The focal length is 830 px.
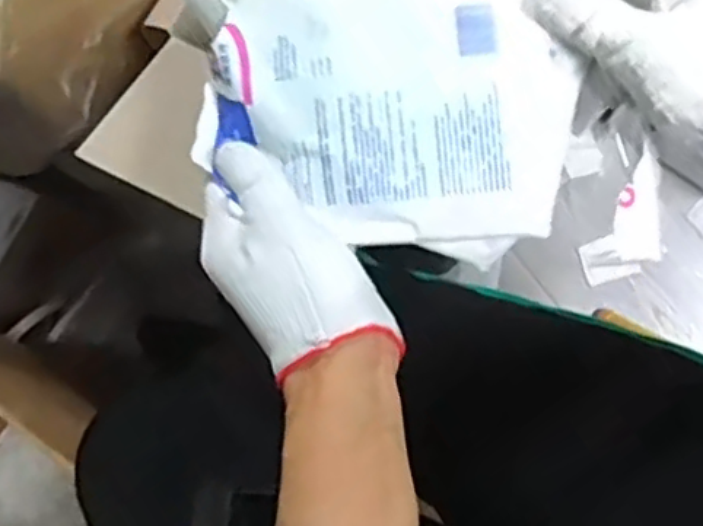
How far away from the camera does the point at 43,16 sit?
54.3cm

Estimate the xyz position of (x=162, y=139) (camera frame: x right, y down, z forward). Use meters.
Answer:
(-0.114, -0.078, 0.521)

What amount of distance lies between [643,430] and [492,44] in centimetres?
28.0

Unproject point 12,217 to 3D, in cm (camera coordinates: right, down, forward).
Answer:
(-33.6, -5.0, 87.8)

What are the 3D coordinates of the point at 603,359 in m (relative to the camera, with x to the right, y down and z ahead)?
(0.163, 0.061, 0.532)

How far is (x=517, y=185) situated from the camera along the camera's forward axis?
376 mm

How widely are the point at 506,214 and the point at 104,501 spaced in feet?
1.183

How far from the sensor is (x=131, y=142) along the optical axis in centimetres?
51.4

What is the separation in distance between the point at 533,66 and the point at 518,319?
0.222 meters

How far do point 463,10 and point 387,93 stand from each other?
0.167 ft

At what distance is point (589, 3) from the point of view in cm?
35.0

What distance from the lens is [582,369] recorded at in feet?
1.753

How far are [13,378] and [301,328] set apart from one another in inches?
19.54

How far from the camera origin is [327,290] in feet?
1.155

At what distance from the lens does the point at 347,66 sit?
37.5 centimetres

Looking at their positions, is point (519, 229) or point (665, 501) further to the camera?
point (665, 501)

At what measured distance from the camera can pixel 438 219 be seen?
1.246 feet

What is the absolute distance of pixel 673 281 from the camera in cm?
104.8

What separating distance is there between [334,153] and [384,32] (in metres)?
0.060
